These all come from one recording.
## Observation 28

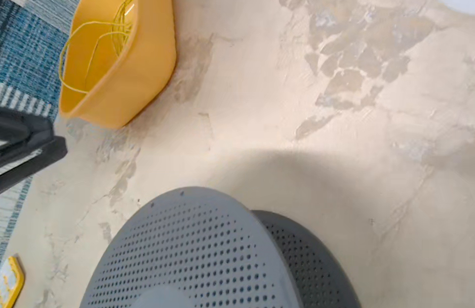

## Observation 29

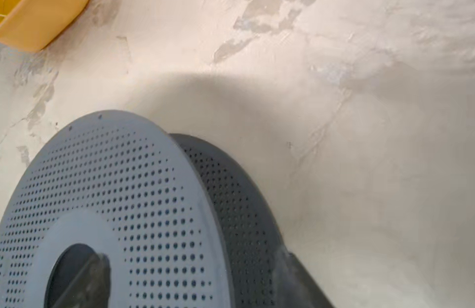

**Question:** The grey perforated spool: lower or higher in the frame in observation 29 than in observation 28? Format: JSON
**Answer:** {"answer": "higher"}

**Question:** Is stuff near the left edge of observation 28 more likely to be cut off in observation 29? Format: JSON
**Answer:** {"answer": "yes"}

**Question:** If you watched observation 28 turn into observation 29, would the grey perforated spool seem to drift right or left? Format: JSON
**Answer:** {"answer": "left"}

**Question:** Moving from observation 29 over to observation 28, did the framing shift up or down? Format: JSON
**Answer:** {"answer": "up"}

